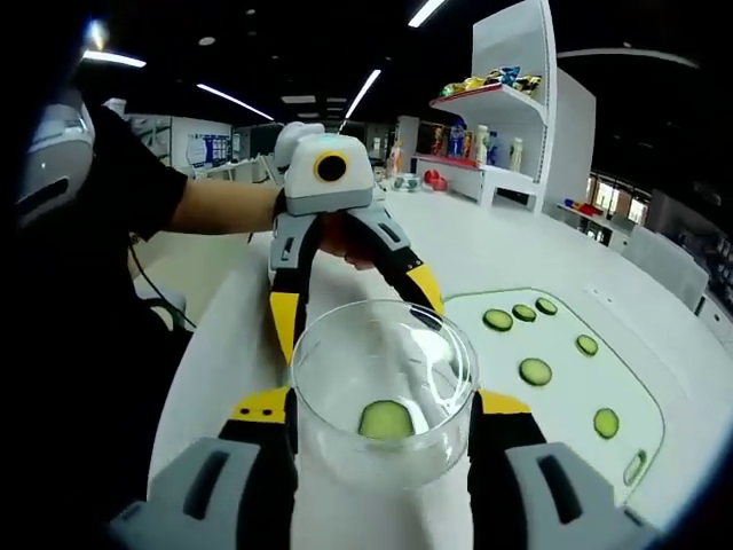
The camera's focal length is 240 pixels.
The estimated depth of the surface at 354,110 from the camera is 5603mm.
The estimated depth of the surface at 410,141 from the camera is 5823mm.
The estimated depth of the surface at 407,174 from the camera is 1009mm.
The estimated depth of the surface at 538,209 from the camera is 958mm.
